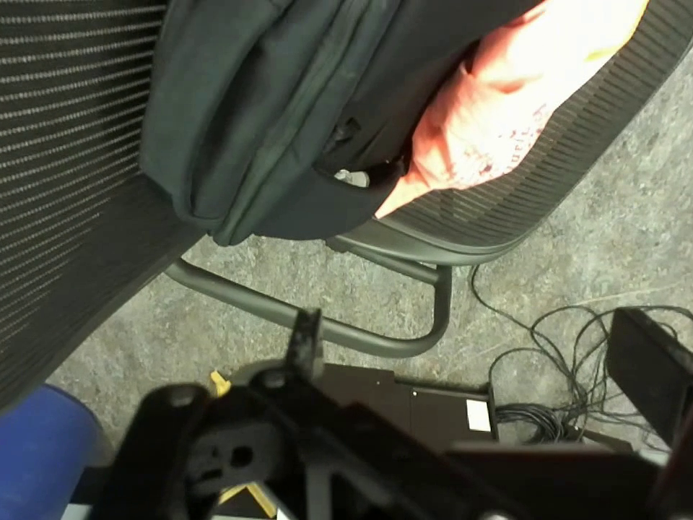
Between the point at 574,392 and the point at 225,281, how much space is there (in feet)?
4.439

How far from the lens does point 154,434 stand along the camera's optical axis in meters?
0.098

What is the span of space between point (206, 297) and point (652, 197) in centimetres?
119.8

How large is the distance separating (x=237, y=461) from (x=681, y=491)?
8.3 cm

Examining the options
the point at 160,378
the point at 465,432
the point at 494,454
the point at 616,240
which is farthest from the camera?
the point at 160,378

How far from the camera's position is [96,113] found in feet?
1.046

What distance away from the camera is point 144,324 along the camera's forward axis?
64.57 inches

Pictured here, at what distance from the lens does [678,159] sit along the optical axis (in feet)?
3.783

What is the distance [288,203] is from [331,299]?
117.1 centimetres

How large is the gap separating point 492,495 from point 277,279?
4.624 ft

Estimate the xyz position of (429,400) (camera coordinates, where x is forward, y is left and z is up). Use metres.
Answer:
(1.571, -0.246, -0.418)

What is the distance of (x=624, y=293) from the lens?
1.370 metres

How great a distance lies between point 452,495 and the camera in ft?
0.243

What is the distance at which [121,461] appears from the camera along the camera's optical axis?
92mm

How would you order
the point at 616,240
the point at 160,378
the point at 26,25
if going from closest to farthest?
the point at 26,25 < the point at 616,240 < the point at 160,378

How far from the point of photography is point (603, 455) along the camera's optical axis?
0.309ft

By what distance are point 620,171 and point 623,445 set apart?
94.4 centimetres

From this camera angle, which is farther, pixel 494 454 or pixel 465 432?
pixel 465 432

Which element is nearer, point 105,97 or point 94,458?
point 105,97

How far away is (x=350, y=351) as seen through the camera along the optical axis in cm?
162.6

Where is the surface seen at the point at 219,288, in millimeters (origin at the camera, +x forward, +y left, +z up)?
(597, 142, -32)

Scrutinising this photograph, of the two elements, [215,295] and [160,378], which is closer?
[215,295]

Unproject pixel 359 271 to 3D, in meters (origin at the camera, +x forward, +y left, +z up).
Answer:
(1.435, -0.034, -0.030)
